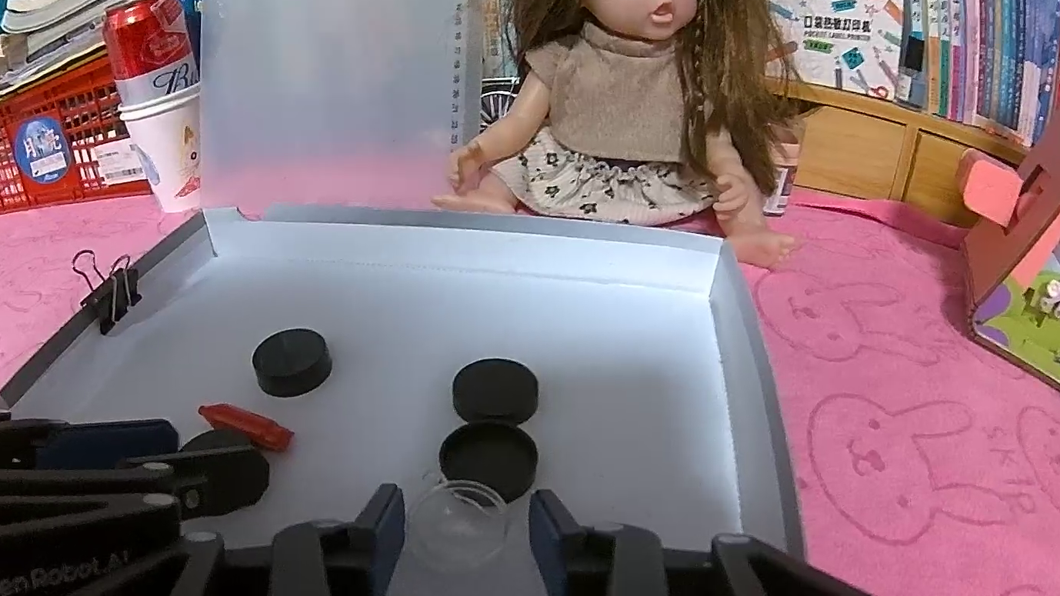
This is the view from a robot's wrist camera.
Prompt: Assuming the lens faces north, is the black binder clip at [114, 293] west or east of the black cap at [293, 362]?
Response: west

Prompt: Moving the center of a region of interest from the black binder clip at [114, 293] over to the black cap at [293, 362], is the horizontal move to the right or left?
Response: right

